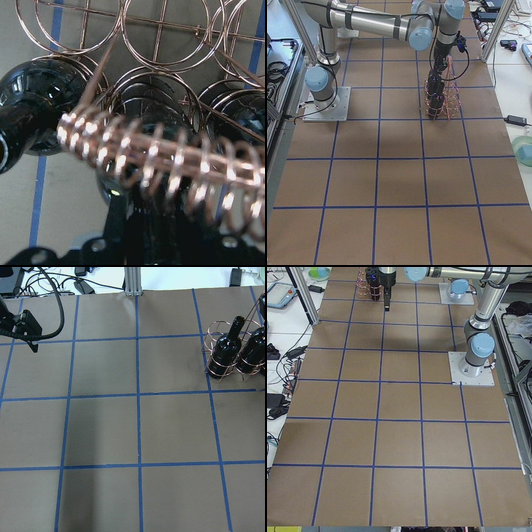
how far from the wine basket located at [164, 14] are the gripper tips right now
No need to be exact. I estimate 26 cm.
